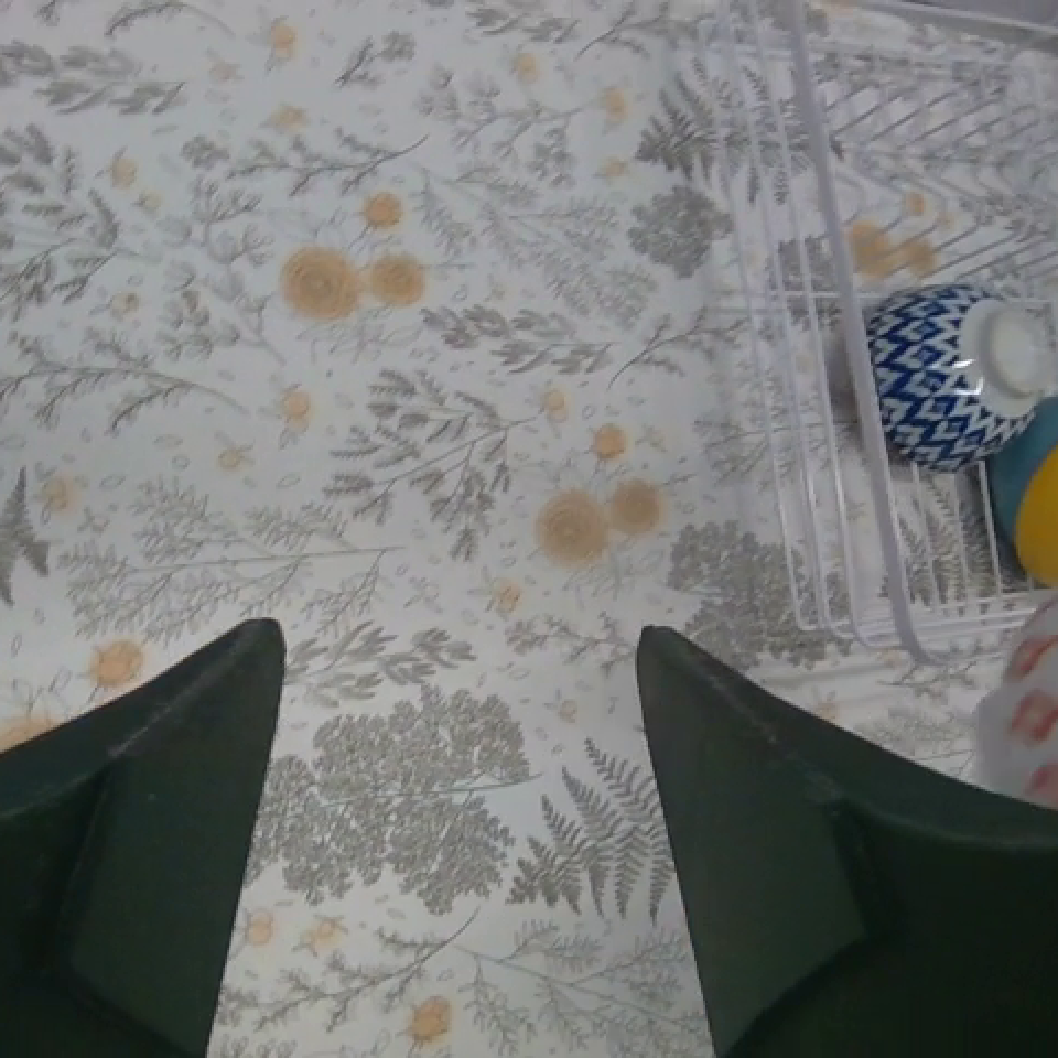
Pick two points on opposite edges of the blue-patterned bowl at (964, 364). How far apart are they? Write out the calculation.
True span ≈ 10.1 cm
Opposite edges: (949, 285), (978, 459)
Span in the image = √((978 - 949)² + (459 - 285)²) = 176 px
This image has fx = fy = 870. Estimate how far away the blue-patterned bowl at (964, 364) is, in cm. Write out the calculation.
Distance = focal length × true span / span in the image = 870 × 10.1 / 176 = 49.9 cm
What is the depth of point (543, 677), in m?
0.45
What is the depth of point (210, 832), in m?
0.11
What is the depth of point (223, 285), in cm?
42.6
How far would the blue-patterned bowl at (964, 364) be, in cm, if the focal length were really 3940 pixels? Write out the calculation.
Distance = focal length × true span / span in the image = 3940 × 10.1 / 176 = 226.1 cm
